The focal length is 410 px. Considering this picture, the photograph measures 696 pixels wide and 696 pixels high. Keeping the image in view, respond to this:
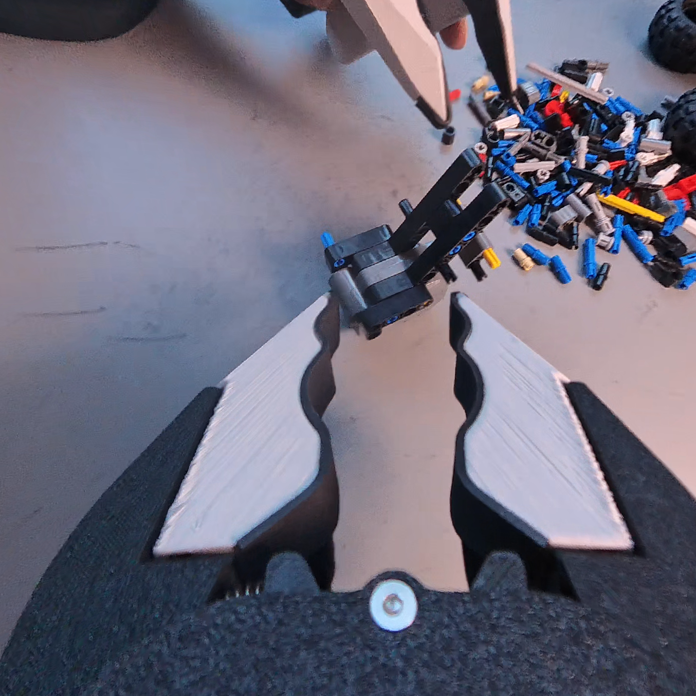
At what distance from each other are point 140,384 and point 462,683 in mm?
188

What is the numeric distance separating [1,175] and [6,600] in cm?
20.4

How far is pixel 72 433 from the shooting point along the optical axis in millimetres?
194

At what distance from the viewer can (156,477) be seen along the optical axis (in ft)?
0.255

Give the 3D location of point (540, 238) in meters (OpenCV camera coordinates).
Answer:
(0.108, -0.061, 0.215)

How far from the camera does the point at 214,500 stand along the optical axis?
7.2 centimetres

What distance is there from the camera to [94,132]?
251 millimetres

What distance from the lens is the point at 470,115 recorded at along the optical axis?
0.817ft

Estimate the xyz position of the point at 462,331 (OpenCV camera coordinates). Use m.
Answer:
(0.035, -0.005, 0.118)

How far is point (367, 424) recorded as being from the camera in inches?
7.43

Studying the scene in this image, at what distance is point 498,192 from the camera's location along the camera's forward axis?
13.5cm

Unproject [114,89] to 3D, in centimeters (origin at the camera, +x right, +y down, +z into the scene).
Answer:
(-13.4, -15.3, 26.1)

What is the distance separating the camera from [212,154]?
0.798 feet

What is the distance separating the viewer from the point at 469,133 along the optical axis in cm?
24.4

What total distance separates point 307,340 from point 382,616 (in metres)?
0.070
